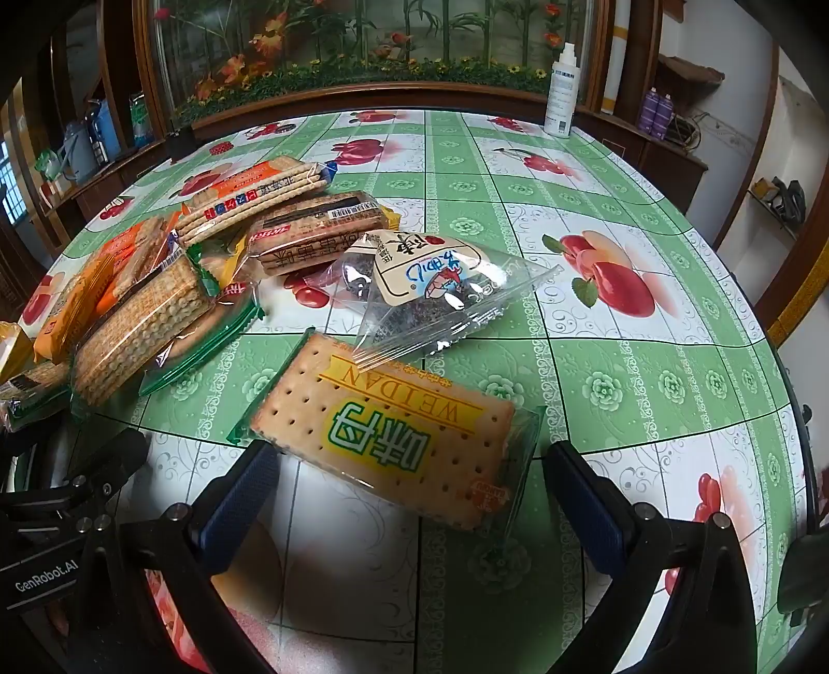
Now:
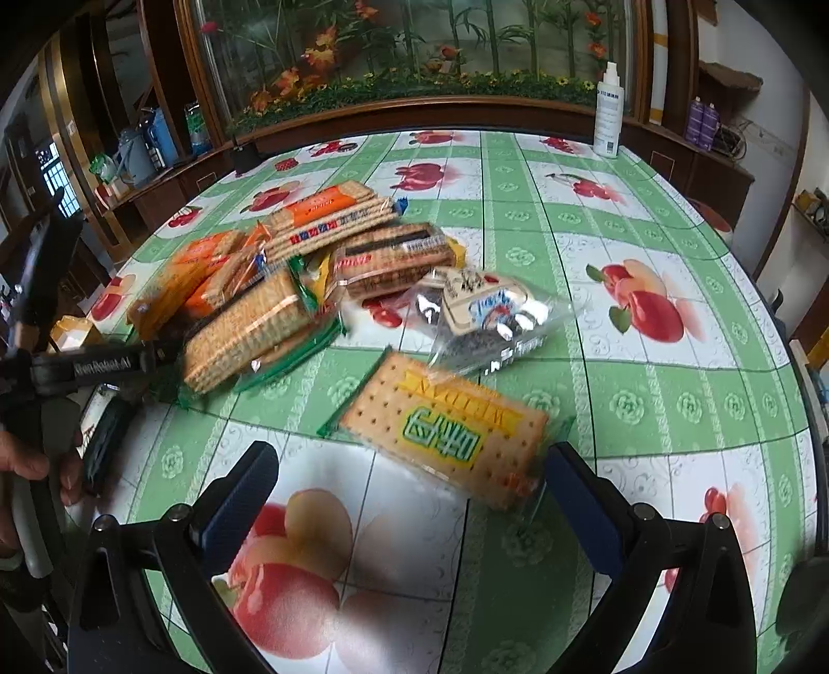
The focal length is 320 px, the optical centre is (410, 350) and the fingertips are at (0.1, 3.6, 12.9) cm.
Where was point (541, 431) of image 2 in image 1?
[507, 426]
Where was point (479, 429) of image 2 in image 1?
[428, 428]
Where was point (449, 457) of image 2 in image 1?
[391, 466]
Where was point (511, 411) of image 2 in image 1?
[467, 403]
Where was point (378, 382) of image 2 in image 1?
[297, 373]
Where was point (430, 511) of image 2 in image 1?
[374, 535]
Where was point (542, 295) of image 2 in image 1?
[500, 256]
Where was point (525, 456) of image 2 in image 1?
[490, 460]
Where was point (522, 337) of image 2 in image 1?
[476, 307]
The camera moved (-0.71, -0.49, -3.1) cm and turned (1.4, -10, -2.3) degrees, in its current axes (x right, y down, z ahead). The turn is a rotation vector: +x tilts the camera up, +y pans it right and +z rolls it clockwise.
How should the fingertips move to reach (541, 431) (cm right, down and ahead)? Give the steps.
Match in image 1: (507, 426)
Lens distortion: too large to triangulate
Estimated depth ≈ 12.3 cm
Right of the camera ≈ 5.5 cm
Down from the camera ≈ 3.4 cm
From the fingertips = (right, down, depth) - fingertips = (5.5, 3.4, 12.3) - (0.1, 3.6, 12.9) = (5.4, -0.2, -0.6) cm
If I closed now, would that point be between the fingertips? no
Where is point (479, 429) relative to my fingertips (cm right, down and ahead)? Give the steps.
Match in image 1: (428, 428)
Lens distortion: too large to triangulate
Estimated depth ≈ 12.7 cm
Right of the camera ≈ 2.8 cm
Down from the camera ≈ 3.3 cm
From the fingertips = (right, down, depth) - fingertips = (2.8, 3.3, 12.7) - (0.1, 3.6, 12.9) = (2.7, -0.3, -0.2) cm
If I closed now, would that point be between the fingertips? maybe
